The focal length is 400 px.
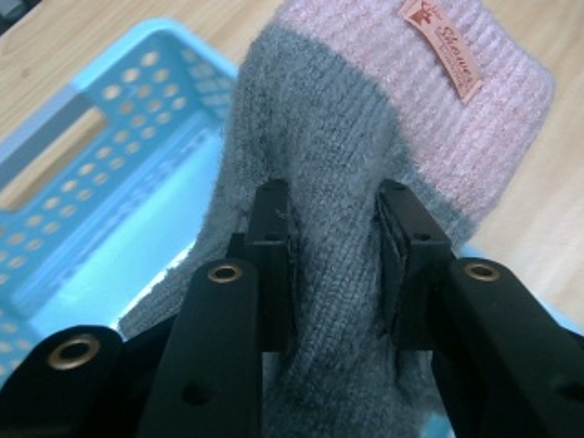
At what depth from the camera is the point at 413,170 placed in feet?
0.404

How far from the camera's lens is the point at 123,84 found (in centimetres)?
23.7

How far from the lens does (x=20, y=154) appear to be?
215 mm

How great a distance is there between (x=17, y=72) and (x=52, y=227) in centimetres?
15.9

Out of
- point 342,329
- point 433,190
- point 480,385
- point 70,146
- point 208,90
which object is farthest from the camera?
point 70,146

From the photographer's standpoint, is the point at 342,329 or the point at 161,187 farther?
the point at 161,187

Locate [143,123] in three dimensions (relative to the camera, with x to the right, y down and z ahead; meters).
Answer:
(-0.100, -0.065, 0.271)

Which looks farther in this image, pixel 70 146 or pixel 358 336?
pixel 70 146

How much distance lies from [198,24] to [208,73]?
122 mm

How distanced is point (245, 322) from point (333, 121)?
59 mm

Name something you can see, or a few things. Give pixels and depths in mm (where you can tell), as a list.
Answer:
- orange label (442, 48)
- light blue perforated basket (37, 201): 244 mm

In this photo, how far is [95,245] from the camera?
0.935 ft

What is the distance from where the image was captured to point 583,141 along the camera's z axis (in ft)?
0.921

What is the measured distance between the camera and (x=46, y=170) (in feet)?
1.017

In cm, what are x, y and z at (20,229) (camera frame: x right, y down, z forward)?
(-16.7, 0.6, 24.8)

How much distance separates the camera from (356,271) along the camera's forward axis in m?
0.091

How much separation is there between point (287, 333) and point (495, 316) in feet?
0.135

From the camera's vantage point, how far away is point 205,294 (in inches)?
2.74
